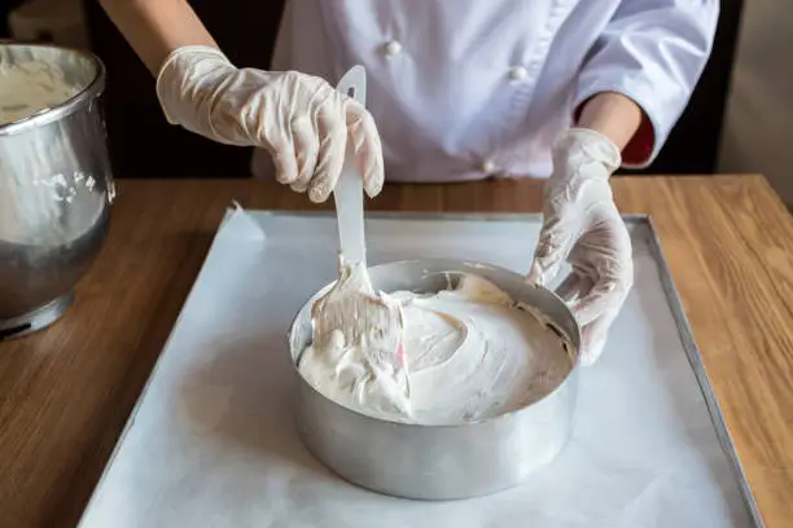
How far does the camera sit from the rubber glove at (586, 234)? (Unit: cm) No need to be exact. 112 centimetres.
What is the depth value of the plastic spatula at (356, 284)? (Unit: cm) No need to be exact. 103 centimetres.
